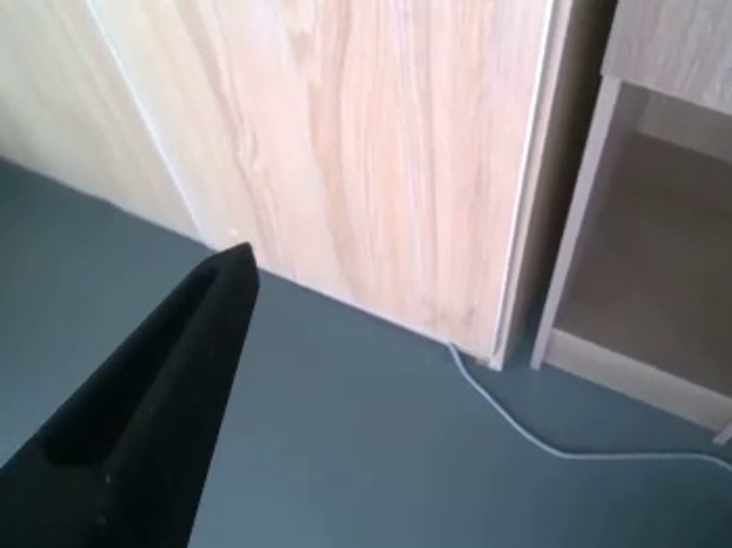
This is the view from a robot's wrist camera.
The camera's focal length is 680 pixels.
How far does the camera sit from the point at (153,82), in cm? Round it. Return JSON.

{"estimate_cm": 75}

Estimate how far from the lens the point at (240,98) is. (in cm) Round it. Return JSON.

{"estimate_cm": 70}

How much distance separates the camera from the point at (134,265), in cm? Round it. Return JSON.

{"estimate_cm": 117}

Tell me the distance between the camera and the point at (497,67). (in cm) Round it. Return JSON.

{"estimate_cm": 51}

From where the camera is, is the point at (128,5) the more distant one compared to the point at (428,34)? Return JSON.

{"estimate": true}

If you measured straight from the point at (105,188) to the point at (153,82) with a ruler, what would you get, in cm? Round it. Return JSON.

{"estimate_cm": 34}

Tell me the distance from the viewpoint to the point at (105,188). (in cm) Round it. Return JSON.

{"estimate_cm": 105}

